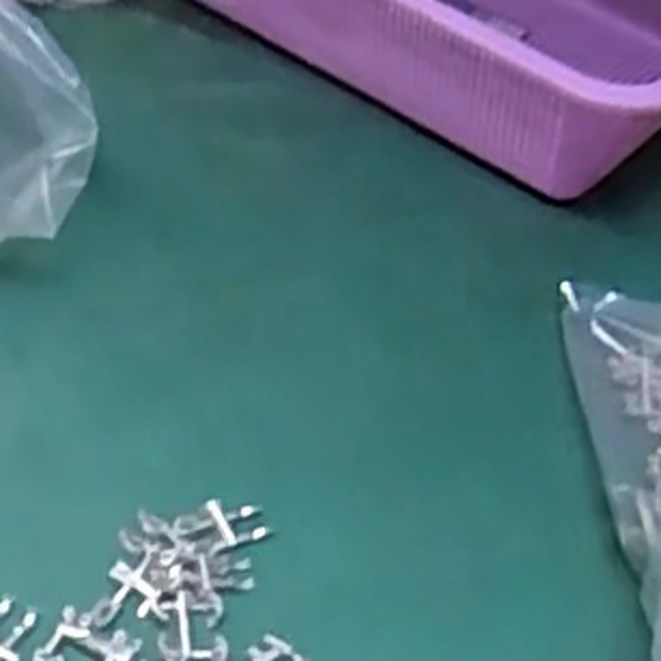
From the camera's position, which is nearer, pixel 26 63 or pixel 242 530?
pixel 242 530

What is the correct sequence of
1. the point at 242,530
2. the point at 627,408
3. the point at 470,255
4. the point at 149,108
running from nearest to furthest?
1. the point at 242,530
2. the point at 627,408
3. the point at 470,255
4. the point at 149,108

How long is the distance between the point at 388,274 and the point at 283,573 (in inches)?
5.75

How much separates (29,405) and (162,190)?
129 mm

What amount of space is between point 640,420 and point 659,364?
0.029 m

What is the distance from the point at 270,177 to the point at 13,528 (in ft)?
0.657

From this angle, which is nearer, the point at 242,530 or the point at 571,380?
the point at 242,530

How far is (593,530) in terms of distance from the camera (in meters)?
0.446

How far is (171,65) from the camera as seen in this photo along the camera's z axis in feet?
1.987

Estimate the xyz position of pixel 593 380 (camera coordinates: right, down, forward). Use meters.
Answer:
(0.098, 0.018, 0.489)

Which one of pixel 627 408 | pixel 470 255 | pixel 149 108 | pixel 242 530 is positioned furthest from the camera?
pixel 149 108

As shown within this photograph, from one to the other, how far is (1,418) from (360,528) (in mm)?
130

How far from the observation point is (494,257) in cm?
53.0

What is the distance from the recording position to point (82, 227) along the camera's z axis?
519 millimetres

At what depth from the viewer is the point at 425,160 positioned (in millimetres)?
562

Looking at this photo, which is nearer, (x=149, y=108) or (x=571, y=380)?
(x=571, y=380)

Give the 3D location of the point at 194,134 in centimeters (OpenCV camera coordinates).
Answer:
(-6.0, -8.6, 56.7)

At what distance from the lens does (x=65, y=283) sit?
1.630 feet

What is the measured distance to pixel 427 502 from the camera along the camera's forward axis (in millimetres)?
445

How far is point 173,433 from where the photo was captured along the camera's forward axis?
1.467 feet

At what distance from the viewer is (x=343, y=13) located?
0.552 meters

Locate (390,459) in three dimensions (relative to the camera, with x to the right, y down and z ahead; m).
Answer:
(0.021, 0.045, 0.456)

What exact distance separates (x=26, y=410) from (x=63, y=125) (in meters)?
0.115
